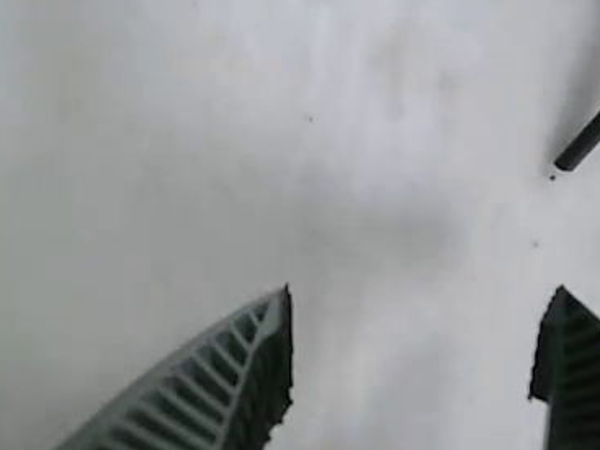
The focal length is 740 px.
- the point at <157, 408> camera depth (millimetres): 98
- the point at <537, 2> z distance from camera (millimetres): 142
- camera-to-point at <13, 207> distance (millimetres): 180
- line length the point at <537, 2> to the point at <0, 419> (millimetres): 155
- measured depth of the point at <174, 342> (millimetres): 170
- the point at <311, 27> to the point at <278, 236> straight line (millimetres): 46
- farther from viewpoint the point at <0, 419> vs the point at <311, 27>: point at <0, 419>
